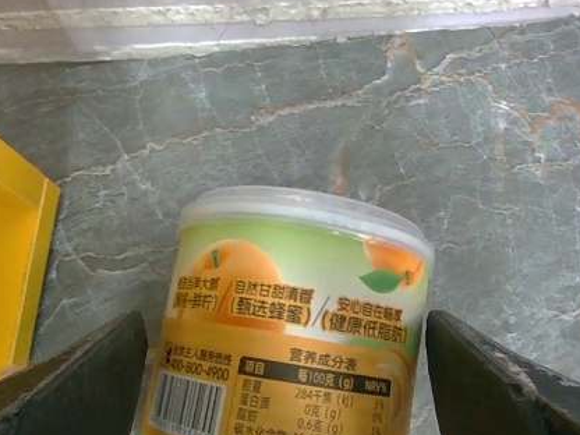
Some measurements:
Find the distance between point (431, 142) and the camera.
[A] 33.7 cm
[B] 14.0 cm
[C] 21.7 cm
[D] 9.0 cm
=> C
Find the distance between point (296, 109) and the camera.
[A] 12.0 cm
[B] 21.8 cm
[C] 39.7 cm
=> B
Find the distance between point (7, 367) and the camera.
[A] 38.2 cm
[B] 183.6 cm
[C] 17.4 cm
[D] 83.8 cm
=> C
Find the distance between point (315, 223) and the camera.
[A] 12.9 cm
[B] 7.2 cm
[C] 23.3 cm
=> A
